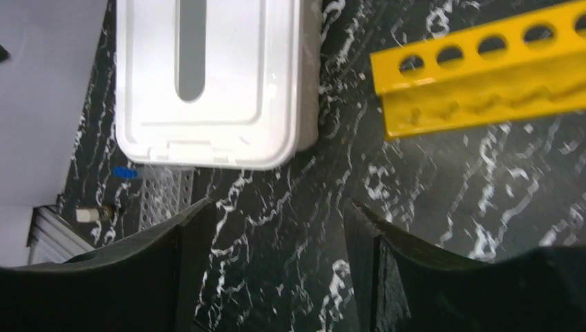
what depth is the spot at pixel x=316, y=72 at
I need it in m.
The spot at pixel x=316, y=72 sits about 0.373 metres away.
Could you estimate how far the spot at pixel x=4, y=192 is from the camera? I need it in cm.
I'd estimate 58.0 centimetres.
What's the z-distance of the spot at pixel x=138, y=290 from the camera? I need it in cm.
Somewhere near 7.3 centimetres.
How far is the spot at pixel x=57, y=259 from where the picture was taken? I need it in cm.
Approximately 63.4 centimetres.
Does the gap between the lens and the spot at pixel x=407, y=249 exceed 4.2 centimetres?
Yes.
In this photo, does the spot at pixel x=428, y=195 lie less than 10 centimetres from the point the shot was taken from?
No.
